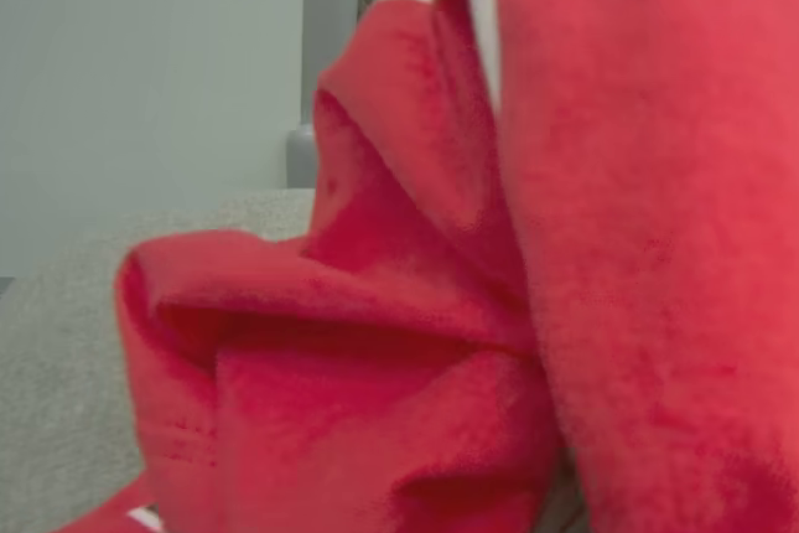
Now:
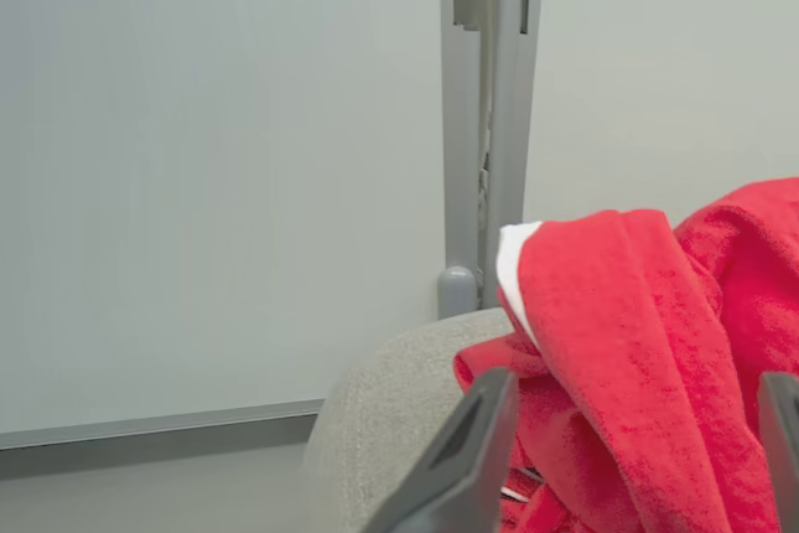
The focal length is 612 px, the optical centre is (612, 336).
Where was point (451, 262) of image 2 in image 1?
[309, 118]
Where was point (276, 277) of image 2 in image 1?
[37, 96]
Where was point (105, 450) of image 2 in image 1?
out of view
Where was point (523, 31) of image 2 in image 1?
out of view
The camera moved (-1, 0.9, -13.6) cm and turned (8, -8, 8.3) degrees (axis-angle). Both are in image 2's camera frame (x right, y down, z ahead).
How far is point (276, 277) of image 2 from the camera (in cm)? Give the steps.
Match in image 1: (37, 96)
Lens distortion: too large to triangulate
Depth ≈ 57.1 cm
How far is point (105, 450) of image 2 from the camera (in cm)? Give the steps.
Match in image 1: out of view, so can't triangulate
Depth ≈ 64.9 cm
